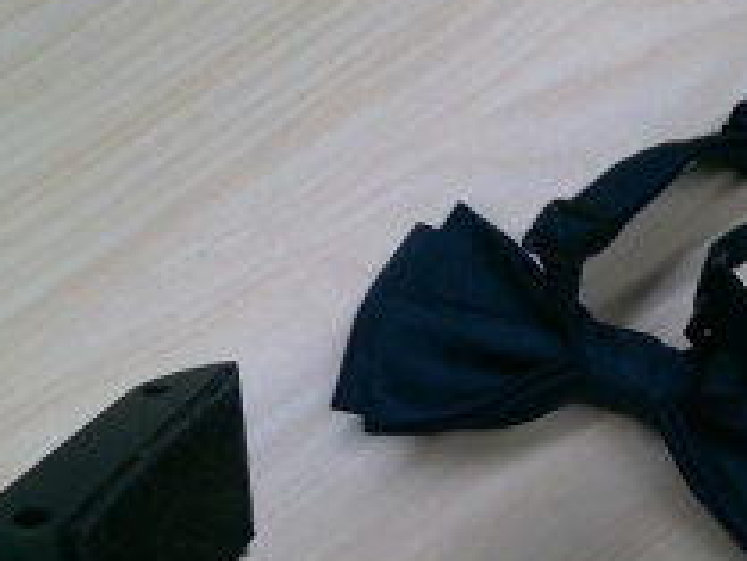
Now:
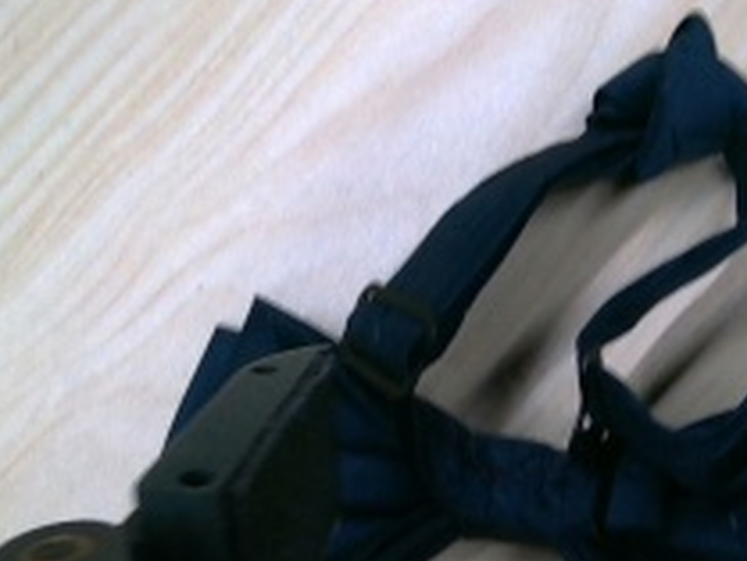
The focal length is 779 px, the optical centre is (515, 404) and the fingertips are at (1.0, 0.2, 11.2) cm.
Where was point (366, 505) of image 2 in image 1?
[516, 355]
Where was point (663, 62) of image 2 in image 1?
out of view
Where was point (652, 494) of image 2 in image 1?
[737, 378]
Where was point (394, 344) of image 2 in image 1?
[574, 235]
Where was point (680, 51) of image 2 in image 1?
out of view
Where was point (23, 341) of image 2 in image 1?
[263, 209]
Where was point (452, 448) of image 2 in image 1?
[592, 326]
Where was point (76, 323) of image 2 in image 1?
[307, 204]
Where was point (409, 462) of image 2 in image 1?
[559, 327]
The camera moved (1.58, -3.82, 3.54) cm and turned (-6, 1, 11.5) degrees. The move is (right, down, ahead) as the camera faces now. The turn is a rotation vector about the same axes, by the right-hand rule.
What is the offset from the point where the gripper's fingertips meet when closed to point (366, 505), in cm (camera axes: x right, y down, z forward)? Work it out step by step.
In image 1: (516, 355)
Lens distortion: small
Without the rotation = (516, 355) rotated by (6, -1, -11.5) degrees = (484, 275)
Shift in y = 275 - 505 = -230 px
Pixels from centre = 275 - 404 = -129 px
Depth = (focal length * move down - pixels from centre * move ahead) / shift = (779 * (-3.82) - (-129) * 3.54) / (-230) = (-2975.78 - (-456.66)) / (-230) = -2519.12 / (-230) = 11.0 cm
Right of the camera = (x - centre x) * depth / focal length = (366 - 515) * 11.0 / 779 = -2.1 cm
Down from the camera = (y - centre y) * depth / focal length = (505 - 404) * 11.0 / 779 = 1.4 cm
Offset = (right, down, depth) - fingertips = (-2.1, 1.4, 11.0) - (1.0, 0.2, 11.2) = (-3.1, 1.2, -0.2) cm
Is that point where the fingertips would close? maybe
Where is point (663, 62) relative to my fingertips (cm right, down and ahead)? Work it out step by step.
In image 1: out of view, so can't triangulate
Estimated depth ≈ 12.2 cm
Right of the camera = (x - centre x) * depth / focal length = (663 - 515) * 12.2 / 779 = 2.3 cm
Down from the camera = (y - centre y) * depth / focal length = (62 - 404) * 12.2 / 779 = -5.4 cm
Offset = (right, down, depth) - fingertips = (2.3, -5.4, 12.2) - (1.0, 0.2, 11.2) = (1.3, -5.6, 1.0) cm
Is that point where the fingertips would close? no
